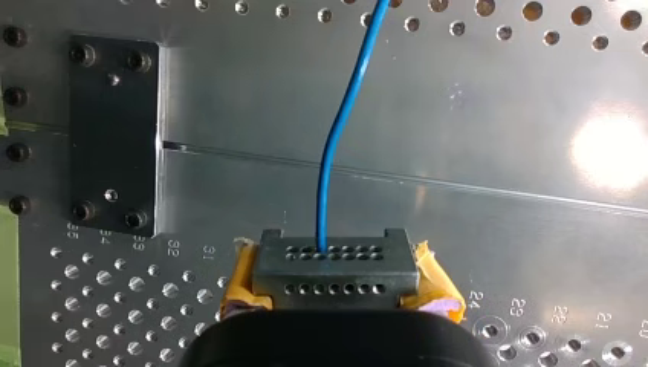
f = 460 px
Operator: I'd like the distance from the camera to the dark bolted plate seen at (115, 133). (in centimetres)
Robot: around 23.7 cm
Operator: how long is the dark bolted plate seen at (115, 133) actually, not in the image
(in centimetres)
Robot: around 9.8 cm
